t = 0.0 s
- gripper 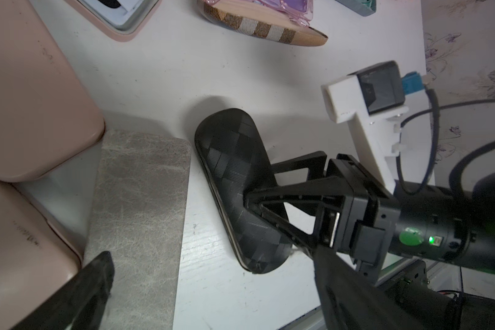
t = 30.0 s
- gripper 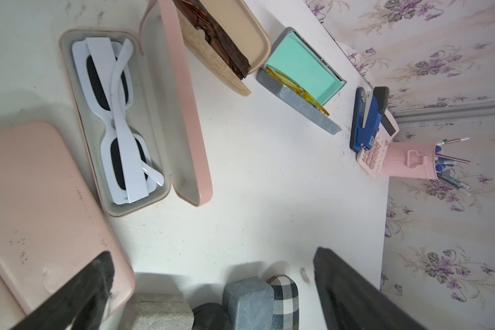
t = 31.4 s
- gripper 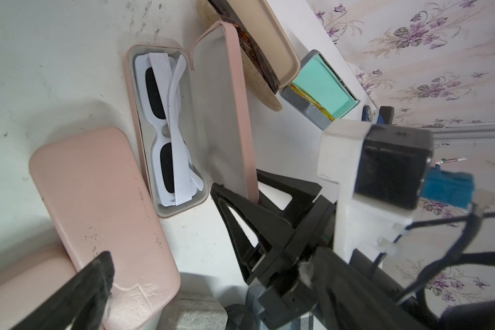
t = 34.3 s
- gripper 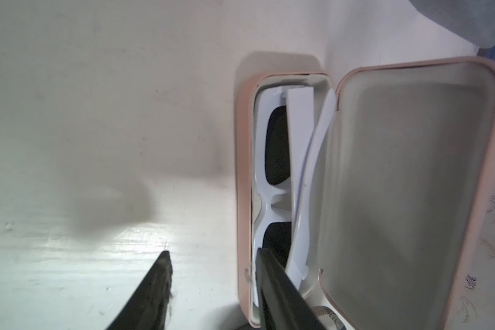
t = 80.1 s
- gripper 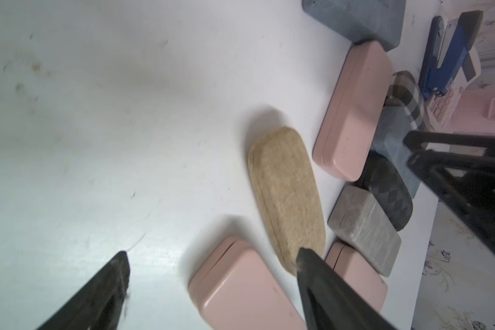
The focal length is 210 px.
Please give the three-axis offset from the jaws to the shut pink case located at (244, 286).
1.0 in to the right, 4.1 in down, 1.9 in forward
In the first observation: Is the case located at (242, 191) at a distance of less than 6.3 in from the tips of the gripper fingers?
yes
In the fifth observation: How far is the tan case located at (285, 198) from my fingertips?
4.9 in
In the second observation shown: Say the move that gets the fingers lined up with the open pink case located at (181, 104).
1.2 in to the left, 1.5 in up
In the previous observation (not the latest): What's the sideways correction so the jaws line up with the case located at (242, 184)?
0.6 in to the right
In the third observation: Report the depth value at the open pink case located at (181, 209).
9.0 in
